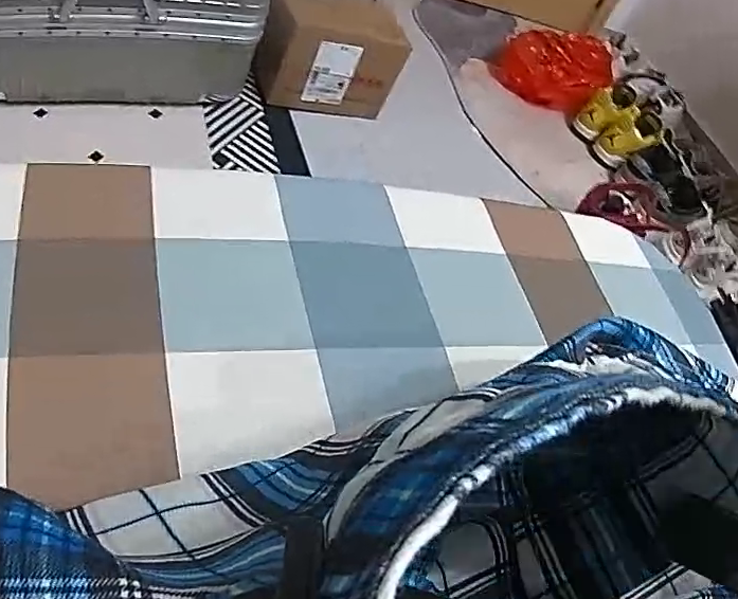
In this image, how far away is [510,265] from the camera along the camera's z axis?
309 millimetres

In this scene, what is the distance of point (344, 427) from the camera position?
0.227 metres

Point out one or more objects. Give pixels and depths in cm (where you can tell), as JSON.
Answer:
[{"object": "cardboard box", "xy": [337, 52]}, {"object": "checked table cover", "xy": [83, 311]}, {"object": "silver suitcase", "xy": [114, 15], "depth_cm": 87.0}]

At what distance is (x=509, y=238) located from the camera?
321 mm

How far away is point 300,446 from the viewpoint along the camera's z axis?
0.216 metres

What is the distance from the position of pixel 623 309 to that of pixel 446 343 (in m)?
0.116

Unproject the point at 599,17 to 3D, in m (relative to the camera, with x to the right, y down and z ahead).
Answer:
(0.744, -0.927, 1.901)

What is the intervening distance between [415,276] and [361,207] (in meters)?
0.041

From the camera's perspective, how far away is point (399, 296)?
27.1 cm

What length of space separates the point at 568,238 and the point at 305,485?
208 mm

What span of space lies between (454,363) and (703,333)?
173 mm

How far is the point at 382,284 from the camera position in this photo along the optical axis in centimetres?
27.2

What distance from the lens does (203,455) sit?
203 millimetres

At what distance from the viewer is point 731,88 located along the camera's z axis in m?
1.532

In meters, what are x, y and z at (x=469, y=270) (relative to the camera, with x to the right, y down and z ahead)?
(0.045, -0.014, 0.296)
